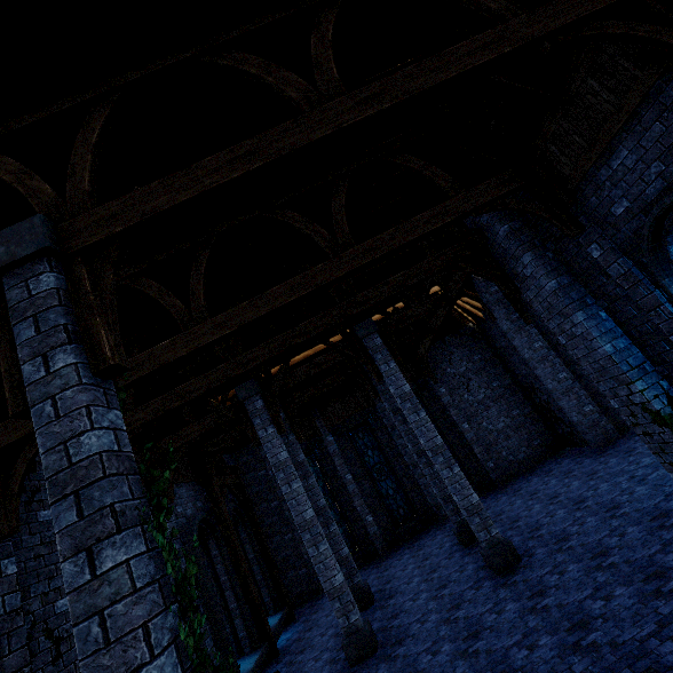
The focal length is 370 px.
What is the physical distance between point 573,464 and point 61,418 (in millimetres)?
16343

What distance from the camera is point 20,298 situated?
323 cm

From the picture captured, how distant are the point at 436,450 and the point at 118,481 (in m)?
8.64

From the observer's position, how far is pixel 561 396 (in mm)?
14791

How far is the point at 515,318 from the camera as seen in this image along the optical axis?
51.7ft

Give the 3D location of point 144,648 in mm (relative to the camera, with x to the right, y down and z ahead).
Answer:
(-1204, 1959, 2337)

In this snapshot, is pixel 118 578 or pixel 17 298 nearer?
pixel 118 578

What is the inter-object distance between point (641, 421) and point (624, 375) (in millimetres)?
999

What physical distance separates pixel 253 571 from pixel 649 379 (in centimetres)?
1438

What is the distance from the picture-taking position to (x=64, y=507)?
8.67 feet

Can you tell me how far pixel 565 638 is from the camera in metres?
5.83

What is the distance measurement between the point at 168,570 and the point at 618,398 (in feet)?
26.7

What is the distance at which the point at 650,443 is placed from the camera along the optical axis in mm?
7047

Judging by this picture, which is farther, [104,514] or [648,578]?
[648,578]

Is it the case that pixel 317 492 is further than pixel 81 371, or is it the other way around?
pixel 317 492

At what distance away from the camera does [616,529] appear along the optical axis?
804 centimetres

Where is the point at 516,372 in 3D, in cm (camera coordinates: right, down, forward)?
(869, 173, 1775)

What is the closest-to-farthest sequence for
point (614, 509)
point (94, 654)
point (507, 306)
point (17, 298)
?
point (94, 654) → point (17, 298) → point (614, 509) → point (507, 306)

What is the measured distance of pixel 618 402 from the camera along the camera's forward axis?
287 inches

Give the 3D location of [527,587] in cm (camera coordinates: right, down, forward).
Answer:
(397, 523, 776)

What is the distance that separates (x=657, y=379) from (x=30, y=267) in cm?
934

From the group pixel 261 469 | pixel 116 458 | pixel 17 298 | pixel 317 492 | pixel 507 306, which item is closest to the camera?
pixel 116 458

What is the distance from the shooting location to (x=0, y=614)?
519 cm
